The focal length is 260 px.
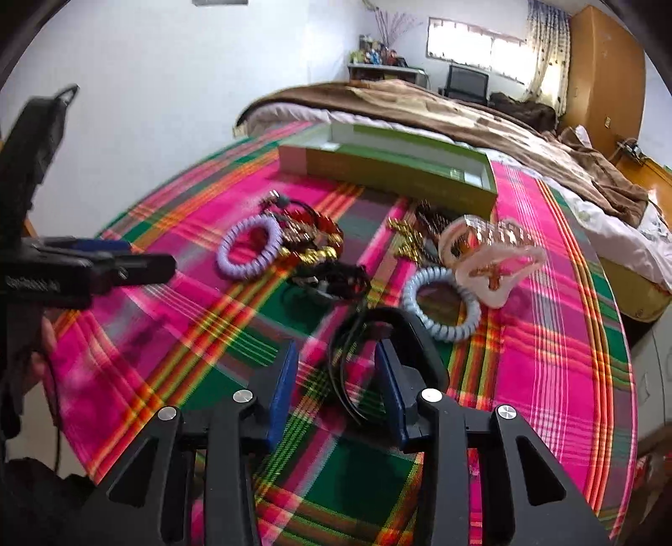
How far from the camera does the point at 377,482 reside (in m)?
0.09

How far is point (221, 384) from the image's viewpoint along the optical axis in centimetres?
11.8

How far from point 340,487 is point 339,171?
0.27 m

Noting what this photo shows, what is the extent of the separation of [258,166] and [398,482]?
34.8cm

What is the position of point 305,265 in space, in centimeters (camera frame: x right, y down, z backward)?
(-1.9, -1.1, -16.7)

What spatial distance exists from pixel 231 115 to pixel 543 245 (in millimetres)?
1699

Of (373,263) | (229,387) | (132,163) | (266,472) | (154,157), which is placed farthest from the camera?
(154,157)

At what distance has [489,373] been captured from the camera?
12.0cm

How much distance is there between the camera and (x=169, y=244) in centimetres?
19.7

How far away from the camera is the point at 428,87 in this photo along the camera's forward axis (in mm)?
2003

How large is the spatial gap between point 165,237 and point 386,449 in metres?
0.24

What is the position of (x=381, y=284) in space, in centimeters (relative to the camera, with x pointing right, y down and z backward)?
(3.1, 0.2, -16.6)

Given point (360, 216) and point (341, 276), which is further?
point (360, 216)

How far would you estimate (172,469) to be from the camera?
43mm

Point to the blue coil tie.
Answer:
(441, 304)

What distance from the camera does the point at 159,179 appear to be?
107.9 cm

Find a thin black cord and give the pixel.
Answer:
(345,370)

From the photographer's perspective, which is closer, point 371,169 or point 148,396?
point 148,396

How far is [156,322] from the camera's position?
141 millimetres
